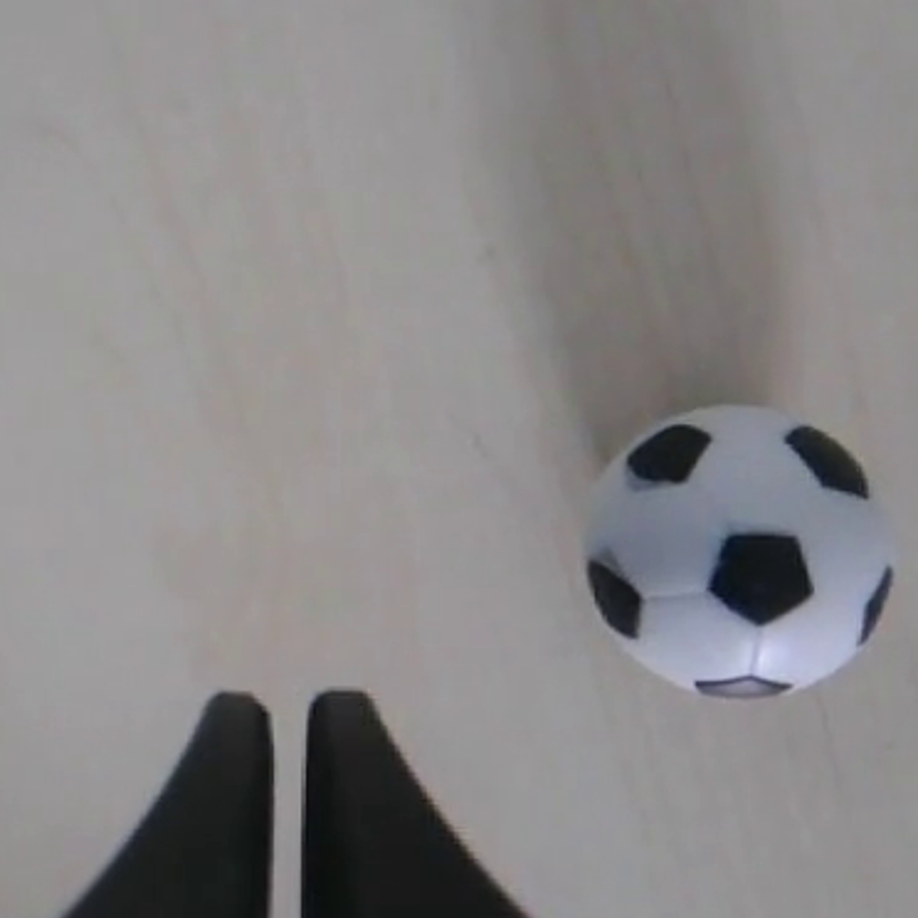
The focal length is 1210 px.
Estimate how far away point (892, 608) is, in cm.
16.4
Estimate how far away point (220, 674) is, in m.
0.18
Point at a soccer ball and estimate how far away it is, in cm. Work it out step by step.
Position in the image: (736, 531)
Edge pixels: (740, 408), (740, 697)
Size in pixels = 697 - 408 = 289 px
Actual size ≈ 3.2 cm
Depth = focal length · actual size / size in pixels = 1210 · 3.2 / 289 = 13.4 cm
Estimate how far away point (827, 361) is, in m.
0.16
